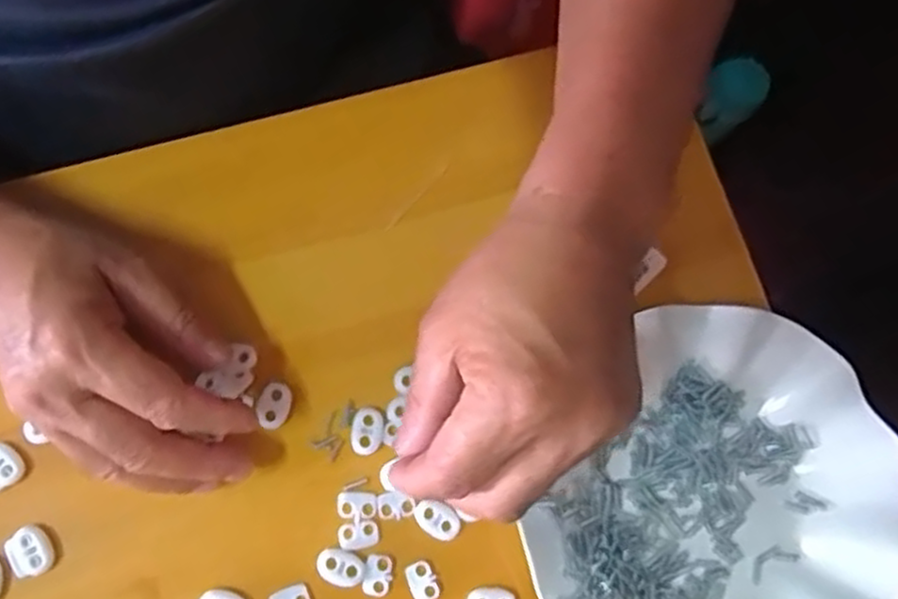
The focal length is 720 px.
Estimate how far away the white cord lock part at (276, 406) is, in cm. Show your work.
Endpoints: (273, 381), (273, 430)
True size ≈ 2.4 cm
Size in the image = 430 - 381 = 49 px
Depth = focal length * true size / size in the image = 720 * 2.4 / 49 = 35.3 cm
